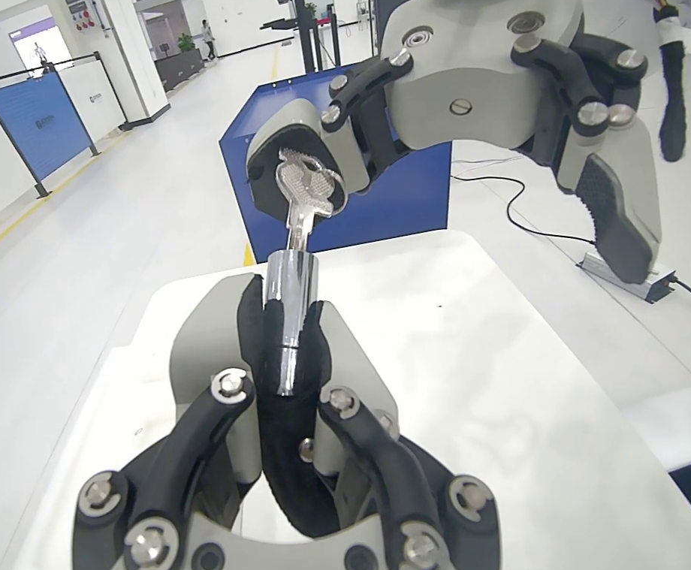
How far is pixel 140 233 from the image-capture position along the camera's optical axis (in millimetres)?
2303

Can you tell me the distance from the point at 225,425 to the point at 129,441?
0.378 m

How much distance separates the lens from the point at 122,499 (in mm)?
59

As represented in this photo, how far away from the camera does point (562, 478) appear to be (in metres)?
0.330

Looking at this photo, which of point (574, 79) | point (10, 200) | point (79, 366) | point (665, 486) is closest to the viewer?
point (574, 79)

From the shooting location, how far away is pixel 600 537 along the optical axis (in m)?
0.289

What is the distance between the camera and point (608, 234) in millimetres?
118

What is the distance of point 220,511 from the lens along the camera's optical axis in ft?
0.243

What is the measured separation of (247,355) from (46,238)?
3.418m

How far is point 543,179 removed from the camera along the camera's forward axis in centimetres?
213.9

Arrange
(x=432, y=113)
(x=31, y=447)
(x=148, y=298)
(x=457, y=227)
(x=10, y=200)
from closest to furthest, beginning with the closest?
(x=432, y=113), (x=31, y=447), (x=148, y=298), (x=457, y=227), (x=10, y=200)

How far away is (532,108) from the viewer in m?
0.141

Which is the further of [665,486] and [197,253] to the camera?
[197,253]

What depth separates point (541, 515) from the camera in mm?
306

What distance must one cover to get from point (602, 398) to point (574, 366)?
0.146 ft

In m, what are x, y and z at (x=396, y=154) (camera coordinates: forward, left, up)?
(0.181, -0.024, 0.062)

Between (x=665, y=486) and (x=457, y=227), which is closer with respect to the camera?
(x=665, y=486)

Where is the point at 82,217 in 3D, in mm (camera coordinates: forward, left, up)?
(2745, 2214, 590)

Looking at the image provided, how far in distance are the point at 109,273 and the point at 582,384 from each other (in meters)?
2.238

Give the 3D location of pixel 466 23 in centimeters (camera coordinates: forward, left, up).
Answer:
(14.5, -4.6, 9.9)

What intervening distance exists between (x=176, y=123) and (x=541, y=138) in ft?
19.871

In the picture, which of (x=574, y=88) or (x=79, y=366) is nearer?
(x=574, y=88)

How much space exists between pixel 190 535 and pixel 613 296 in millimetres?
1616
